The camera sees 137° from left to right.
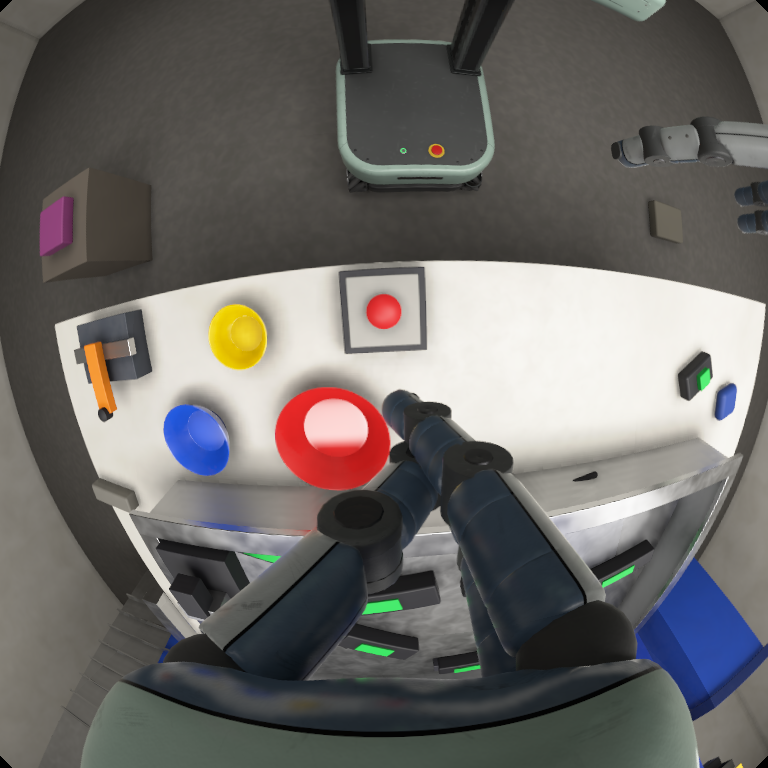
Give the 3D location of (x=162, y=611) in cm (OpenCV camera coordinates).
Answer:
(-72.5, 74.5, 68.9)

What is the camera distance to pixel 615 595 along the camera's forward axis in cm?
71.6

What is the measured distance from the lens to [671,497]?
418mm

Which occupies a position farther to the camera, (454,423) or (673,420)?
(673,420)

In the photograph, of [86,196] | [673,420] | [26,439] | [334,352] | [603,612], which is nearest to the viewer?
[603,612]

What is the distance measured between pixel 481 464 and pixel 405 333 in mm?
387

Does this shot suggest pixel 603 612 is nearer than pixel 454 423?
Yes

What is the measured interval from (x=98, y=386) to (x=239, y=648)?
24.57 inches

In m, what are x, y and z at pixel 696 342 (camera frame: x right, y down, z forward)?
(0.705, -0.094, 0.479)

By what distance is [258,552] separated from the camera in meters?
0.432

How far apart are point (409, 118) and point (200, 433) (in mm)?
1001

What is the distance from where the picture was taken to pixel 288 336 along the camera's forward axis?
484mm

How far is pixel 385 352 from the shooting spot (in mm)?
493

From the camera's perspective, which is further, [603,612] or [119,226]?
[119,226]

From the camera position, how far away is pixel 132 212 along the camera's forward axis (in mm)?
897

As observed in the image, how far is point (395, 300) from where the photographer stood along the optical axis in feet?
1.382

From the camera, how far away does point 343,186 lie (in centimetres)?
102.8

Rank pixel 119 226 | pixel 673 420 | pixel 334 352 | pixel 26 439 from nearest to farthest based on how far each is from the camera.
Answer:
pixel 334 352, pixel 673 420, pixel 119 226, pixel 26 439

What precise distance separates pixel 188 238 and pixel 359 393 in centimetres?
113.1

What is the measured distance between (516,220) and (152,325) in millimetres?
1219

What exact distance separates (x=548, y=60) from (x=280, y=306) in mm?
1658

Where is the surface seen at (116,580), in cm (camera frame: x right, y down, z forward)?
(-250.1, 183.7, 186.4)

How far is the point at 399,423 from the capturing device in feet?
0.365
